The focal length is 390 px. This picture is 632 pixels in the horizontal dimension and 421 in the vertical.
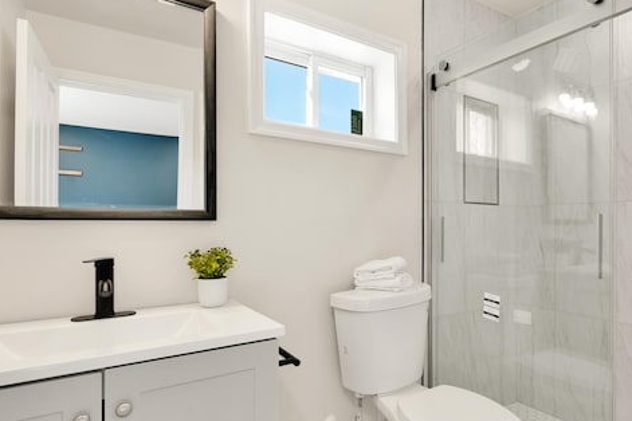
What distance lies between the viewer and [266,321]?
114 centimetres

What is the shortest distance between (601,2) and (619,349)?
1.57 metres

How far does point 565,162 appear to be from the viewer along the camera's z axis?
1.47 m

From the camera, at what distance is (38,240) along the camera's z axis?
4.15 feet

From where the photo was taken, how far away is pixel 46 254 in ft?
4.18

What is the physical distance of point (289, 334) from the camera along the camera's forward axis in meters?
1.62

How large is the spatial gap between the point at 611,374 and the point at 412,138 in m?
1.32

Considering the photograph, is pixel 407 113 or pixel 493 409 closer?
pixel 493 409

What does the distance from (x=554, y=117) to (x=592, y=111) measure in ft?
0.44

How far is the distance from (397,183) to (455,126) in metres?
0.40

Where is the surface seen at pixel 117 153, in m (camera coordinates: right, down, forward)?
(-0.63, -0.18, 1.36)

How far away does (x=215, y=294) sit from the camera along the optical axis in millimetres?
1346

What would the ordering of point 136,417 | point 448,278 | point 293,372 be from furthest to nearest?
1. point 448,278
2. point 293,372
3. point 136,417

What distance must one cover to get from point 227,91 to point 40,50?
0.54 meters

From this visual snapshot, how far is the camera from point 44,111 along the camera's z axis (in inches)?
50.9

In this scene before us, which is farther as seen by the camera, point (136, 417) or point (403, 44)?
point (403, 44)

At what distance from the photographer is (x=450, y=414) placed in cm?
130

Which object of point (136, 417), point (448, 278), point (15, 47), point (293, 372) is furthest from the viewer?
point (448, 278)

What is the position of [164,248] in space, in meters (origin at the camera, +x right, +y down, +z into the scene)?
(-0.51, 0.14, 1.41)

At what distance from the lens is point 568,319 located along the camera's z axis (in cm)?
143

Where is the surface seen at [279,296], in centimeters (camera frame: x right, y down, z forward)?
(-14, 35, 159)

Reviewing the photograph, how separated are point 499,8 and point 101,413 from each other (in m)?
2.70

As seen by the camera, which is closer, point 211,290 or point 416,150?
point 211,290
